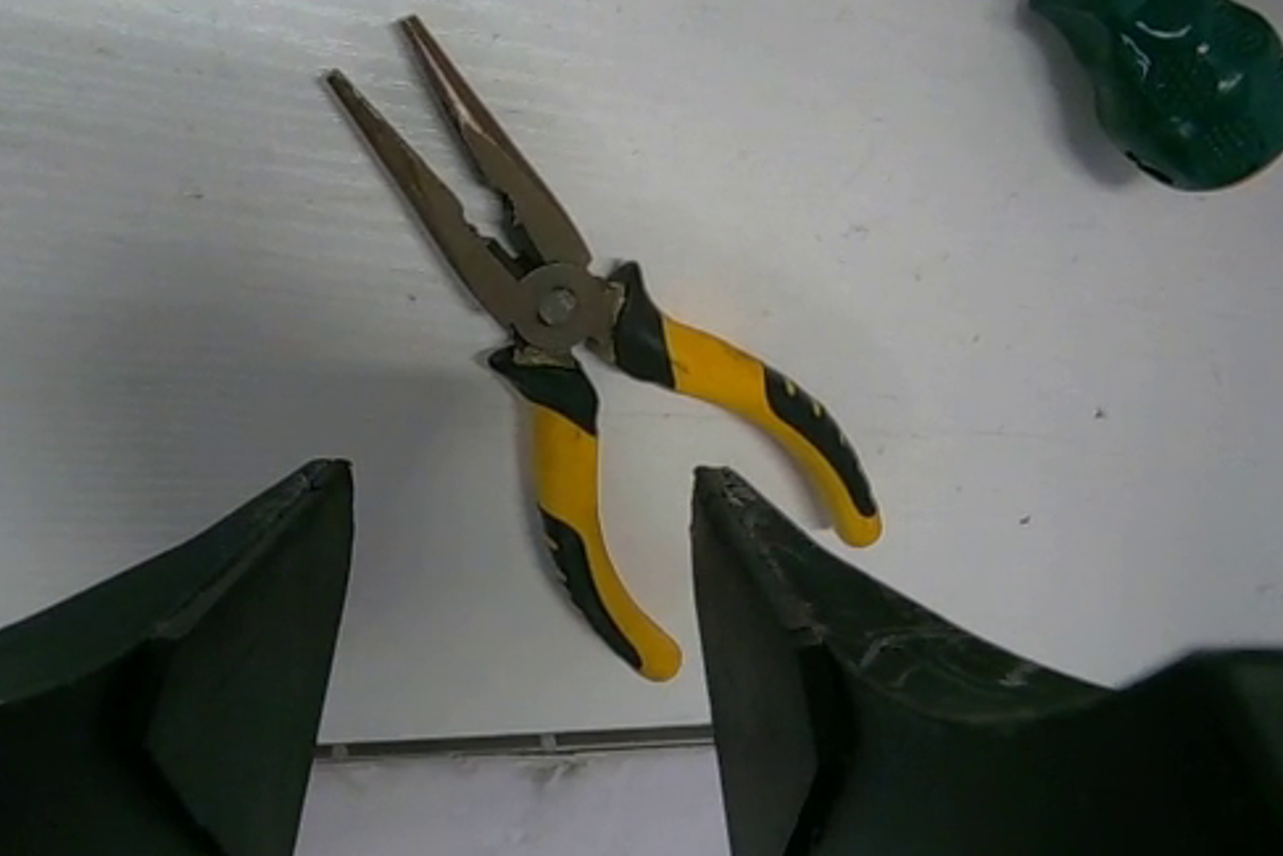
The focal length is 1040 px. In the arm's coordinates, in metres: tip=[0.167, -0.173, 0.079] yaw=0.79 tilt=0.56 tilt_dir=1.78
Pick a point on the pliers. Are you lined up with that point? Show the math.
Pliers: at (541, 288)
Where the gripper would land: (422, 322)
Error right in the picture ≈ 0.022 m
Error up in the picture ≈ 0.009 m
Picture right, in the arm's axes = (cos(yaw), sin(yaw)) = (cos(0.79), sin(0.79)) = (0.704, 0.710)
Picture up, in the arm's axes = (-sin(yaw), cos(yaw)) = (-0.710, 0.704)
Move = error right × picture right + error up × picture up = 0.022 × (0.704, 0.710) + 0.009 × (-0.710, 0.704) = (0.009, 0.022) m
Target = tip + move = (0.167, -0.173) + (0.009, 0.022) = (0.176, -0.151) m
Distance to move = √(0.009² + 0.022²) = 0.024 m
Lined up (within 0.02 m)? 0.024 ≥ 0.02, so no
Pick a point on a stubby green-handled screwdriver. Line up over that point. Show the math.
Stubby green-handled screwdriver: at (1192, 72)
Where the gripper would land: (422, 322)
Error right in the picture ≈ 0.149 m
Error up in the picture ≈ 0.047 m
Picture right, in the arm's axes = (cos(yaw), sin(yaw)) = (cos(0.79), sin(0.79)) = (0.704, 0.710)
Picture up, in the arm's axes = (-sin(yaw), cos(yaw)) = (-0.710, 0.704)
Move = error right × picture right + error up × picture up = 0.149 × (0.704, 0.710) + 0.047 × (-0.710, 0.704) = (0.072, 0.139) m
Target = tip + move = (0.167, -0.173) + (0.072, 0.139) = (0.239, -0.034) m
Distance to move = √(0.072² + 0.139²) = 0.157 m
Lined up before moving (within 0.02 m)? 0.157 ≥ 0.02, so no
